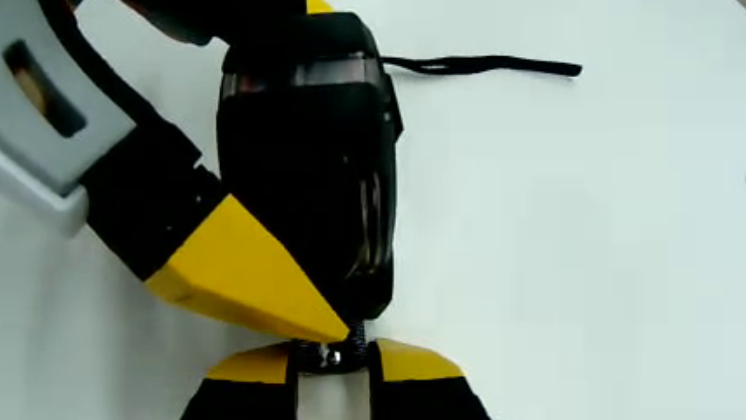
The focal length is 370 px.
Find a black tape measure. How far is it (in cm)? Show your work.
Pixel: (307, 157)
Edge pixels: (220, 167), (396, 167)
Span in pixels = 396 - 220 = 176 px
Real span: about 4.1 cm
Distance from the camera = focal length * real span / span in pixels = 370 * 4.1 / 176 = 8.6 cm
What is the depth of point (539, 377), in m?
0.105
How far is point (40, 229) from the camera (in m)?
0.157
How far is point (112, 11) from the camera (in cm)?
28.8
